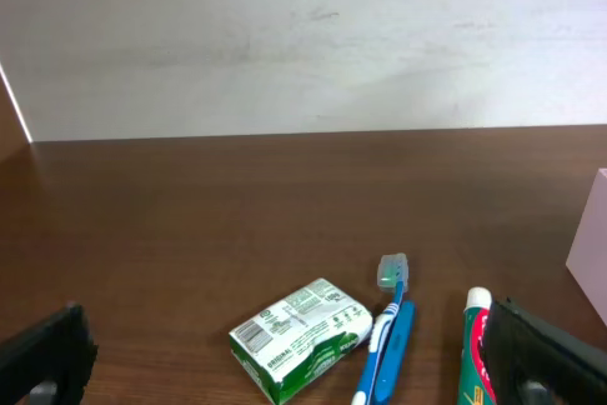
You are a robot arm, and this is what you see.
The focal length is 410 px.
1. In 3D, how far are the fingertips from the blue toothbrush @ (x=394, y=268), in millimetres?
255 mm.
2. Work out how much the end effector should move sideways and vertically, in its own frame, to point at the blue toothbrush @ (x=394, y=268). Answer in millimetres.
Right 84 mm, down 139 mm.
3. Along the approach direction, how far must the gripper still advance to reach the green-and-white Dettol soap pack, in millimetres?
116 mm.
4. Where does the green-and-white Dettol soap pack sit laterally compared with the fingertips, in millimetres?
Right 4 mm.
